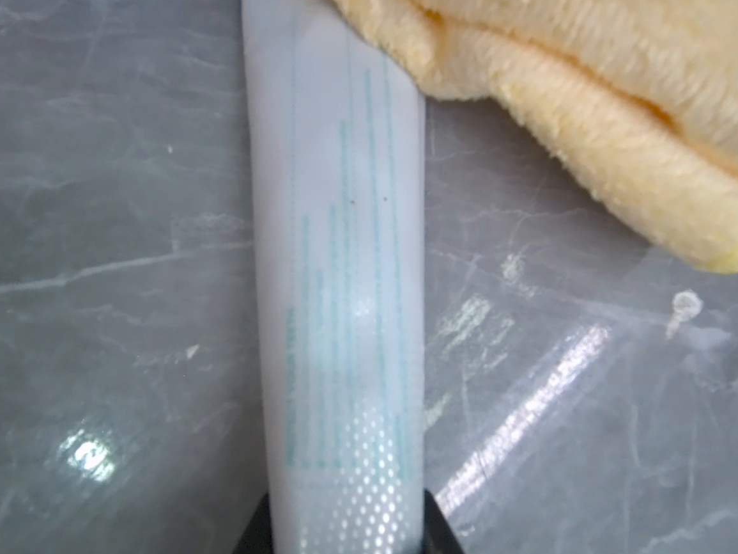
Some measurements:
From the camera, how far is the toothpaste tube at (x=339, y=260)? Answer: about 8.7 centimetres
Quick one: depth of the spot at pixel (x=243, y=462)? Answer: about 9.8 centimetres
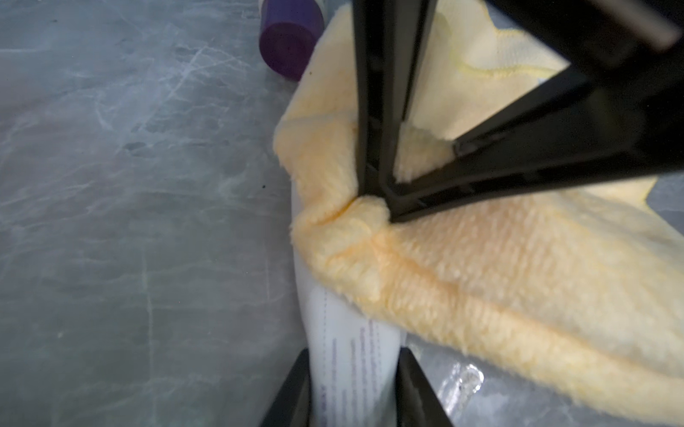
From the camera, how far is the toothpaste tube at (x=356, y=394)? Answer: about 8.2 centimetres
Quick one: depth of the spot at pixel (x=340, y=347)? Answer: about 8.6 centimetres
